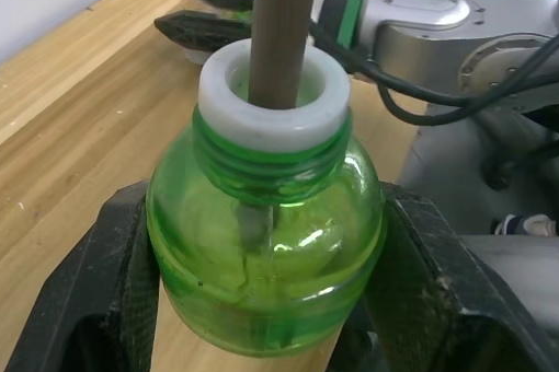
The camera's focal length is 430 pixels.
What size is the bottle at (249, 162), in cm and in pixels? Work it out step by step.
Real size ≈ 5.4 cm
Opposite edges: (217, 52), (305, 348)
Size in pixels = √((305 − 217)² + (348 − 52)²) = 309 px
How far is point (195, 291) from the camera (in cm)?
6.9
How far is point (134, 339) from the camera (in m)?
0.065
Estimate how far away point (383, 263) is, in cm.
7.7
